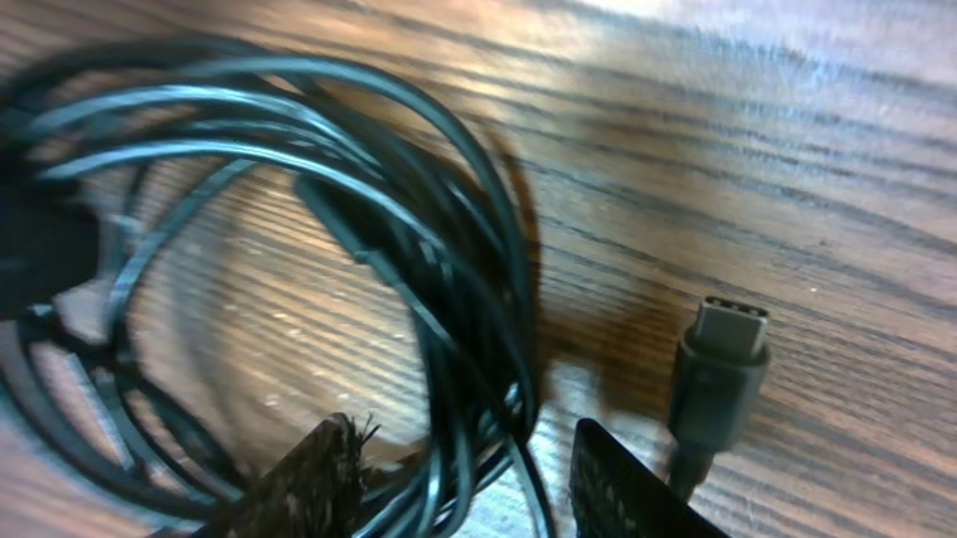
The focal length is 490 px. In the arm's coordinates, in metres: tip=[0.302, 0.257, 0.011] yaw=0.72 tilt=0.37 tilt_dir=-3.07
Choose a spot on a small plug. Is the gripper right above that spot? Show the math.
Small plug: at (722, 359)
Where the gripper would land: (487, 419)
Offset right in the image ≈ 0.039 m
Offset up in the image ≈ 0.028 m
Image right, in the arm's axes = (cos(yaw), sin(yaw)) = (cos(0.72), sin(0.72)) = (0.752, 0.659)
Image up, in the arm's axes = (-sin(yaw), cos(yaw)) = (-0.659, 0.752)
Move = offset right * image right + offset up * image up = 0.039 * (0.752, 0.659) + 0.028 * (-0.659, 0.752) = (0.011, 0.047) m
Target = tip + move = (0.302, 0.257) + (0.011, 0.047) = (0.313, 0.304) m
Distance to move = sqrt(0.011^2 + 0.047^2) = 0.048 m
Lined up (within 0.02 m)? 0.048 >= 0.02, so no
